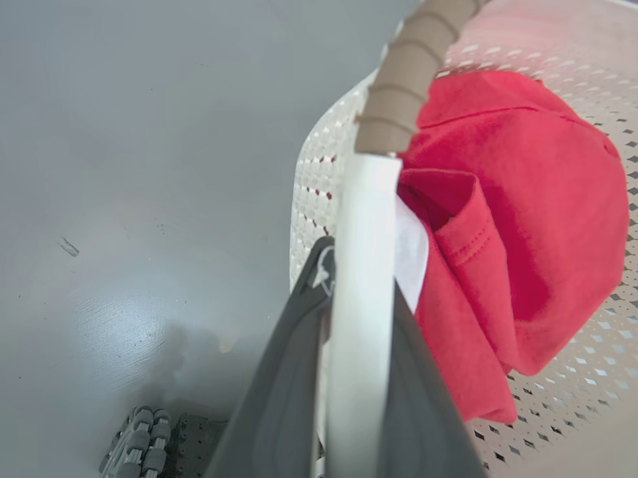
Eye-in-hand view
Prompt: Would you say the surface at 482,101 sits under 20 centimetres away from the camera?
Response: yes

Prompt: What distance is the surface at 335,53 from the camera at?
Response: about 36.5 centimetres

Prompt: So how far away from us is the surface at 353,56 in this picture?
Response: about 37.0 centimetres

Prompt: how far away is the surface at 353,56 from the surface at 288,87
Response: about 8.7 centimetres

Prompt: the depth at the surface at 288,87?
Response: about 36.0 centimetres

